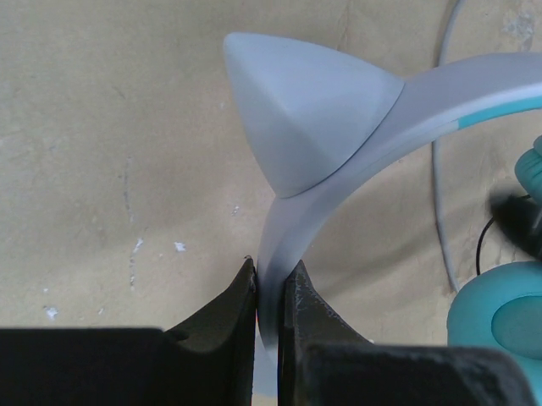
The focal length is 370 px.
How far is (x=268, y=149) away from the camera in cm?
10.3

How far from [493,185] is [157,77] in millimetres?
258

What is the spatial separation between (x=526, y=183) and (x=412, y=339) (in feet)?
0.68

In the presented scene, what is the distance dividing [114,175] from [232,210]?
0.210ft

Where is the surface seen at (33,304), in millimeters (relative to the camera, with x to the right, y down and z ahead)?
(-119, 51, 191)

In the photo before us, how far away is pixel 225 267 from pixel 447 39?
0.21 m

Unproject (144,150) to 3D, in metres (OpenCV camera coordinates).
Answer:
(-0.064, -0.027, 0.191)

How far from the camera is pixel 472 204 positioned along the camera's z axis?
27.6 centimetres

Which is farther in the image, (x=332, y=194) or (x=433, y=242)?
(x=433, y=242)

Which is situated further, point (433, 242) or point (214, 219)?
point (433, 242)

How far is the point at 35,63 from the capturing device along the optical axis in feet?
0.55

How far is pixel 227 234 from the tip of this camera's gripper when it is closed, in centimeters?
7.4

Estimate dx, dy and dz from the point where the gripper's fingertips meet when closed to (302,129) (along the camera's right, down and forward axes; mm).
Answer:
(5, -45, -54)

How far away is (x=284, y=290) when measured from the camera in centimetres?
10.8

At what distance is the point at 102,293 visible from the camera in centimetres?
20.1

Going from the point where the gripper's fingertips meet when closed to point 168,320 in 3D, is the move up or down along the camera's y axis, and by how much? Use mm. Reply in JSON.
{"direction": "down", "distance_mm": 42}

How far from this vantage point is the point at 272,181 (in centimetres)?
11.1

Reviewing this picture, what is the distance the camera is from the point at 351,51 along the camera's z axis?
21.4 cm

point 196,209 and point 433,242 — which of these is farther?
point 433,242

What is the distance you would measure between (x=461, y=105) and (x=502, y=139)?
231 millimetres

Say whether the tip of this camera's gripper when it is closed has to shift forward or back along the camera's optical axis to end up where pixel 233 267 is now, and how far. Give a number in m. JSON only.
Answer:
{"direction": "forward", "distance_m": 0.074}

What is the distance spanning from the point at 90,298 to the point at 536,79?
21.4cm

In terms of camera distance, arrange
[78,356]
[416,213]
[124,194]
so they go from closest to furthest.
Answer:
[78,356]
[124,194]
[416,213]

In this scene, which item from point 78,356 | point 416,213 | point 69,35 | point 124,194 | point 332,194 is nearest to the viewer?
point 78,356

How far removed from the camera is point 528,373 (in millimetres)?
144

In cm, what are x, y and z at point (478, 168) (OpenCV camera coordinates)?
(16.0, -2.7, 26.9)

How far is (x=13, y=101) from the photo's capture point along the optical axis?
0.17m
